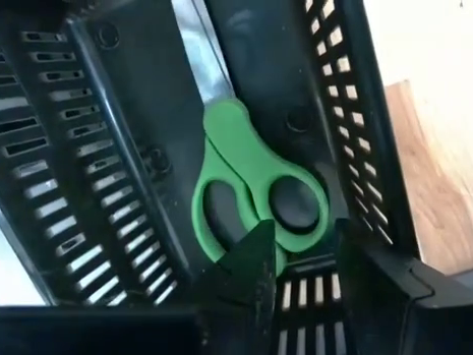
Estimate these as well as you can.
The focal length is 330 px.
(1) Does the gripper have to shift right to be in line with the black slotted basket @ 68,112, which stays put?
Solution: Nope
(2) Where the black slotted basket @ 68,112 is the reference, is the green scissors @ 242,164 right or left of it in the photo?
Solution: Right
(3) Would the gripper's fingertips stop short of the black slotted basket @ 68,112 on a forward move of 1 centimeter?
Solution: Yep
